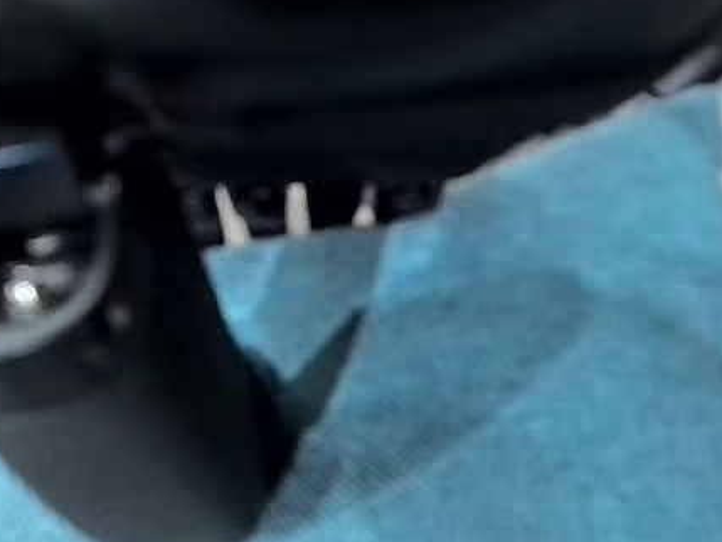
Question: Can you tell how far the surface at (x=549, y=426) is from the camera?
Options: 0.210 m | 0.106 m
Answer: 0.106 m

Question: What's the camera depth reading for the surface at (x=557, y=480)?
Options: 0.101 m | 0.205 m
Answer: 0.101 m

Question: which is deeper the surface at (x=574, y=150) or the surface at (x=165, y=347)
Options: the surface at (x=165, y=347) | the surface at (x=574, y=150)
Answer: the surface at (x=574, y=150)

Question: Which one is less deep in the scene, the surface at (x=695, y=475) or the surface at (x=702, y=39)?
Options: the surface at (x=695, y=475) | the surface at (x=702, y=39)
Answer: the surface at (x=702, y=39)

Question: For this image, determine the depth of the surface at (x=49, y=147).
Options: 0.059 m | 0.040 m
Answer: 0.059 m

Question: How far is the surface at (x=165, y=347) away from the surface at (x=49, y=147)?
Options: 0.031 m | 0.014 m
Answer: 0.031 m

